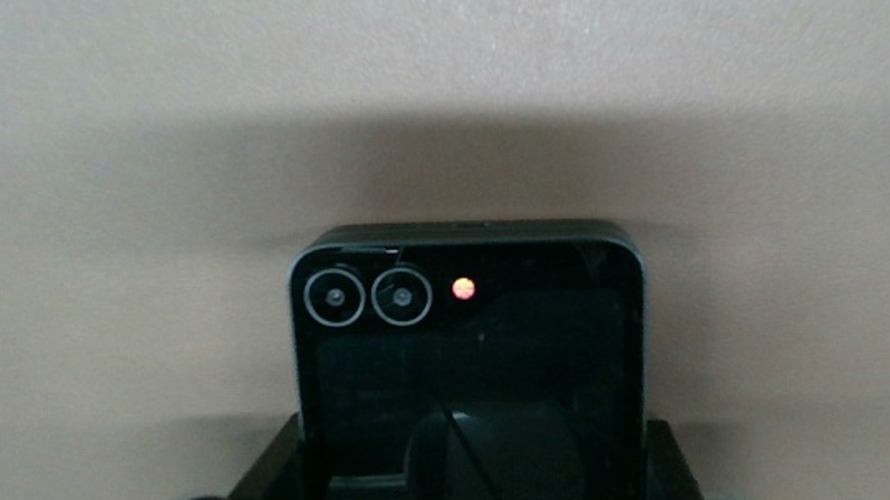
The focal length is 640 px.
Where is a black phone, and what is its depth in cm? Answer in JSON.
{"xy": [469, 353], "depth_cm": 12.9}
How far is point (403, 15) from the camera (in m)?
0.127
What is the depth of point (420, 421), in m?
0.131
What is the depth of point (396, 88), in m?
0.130
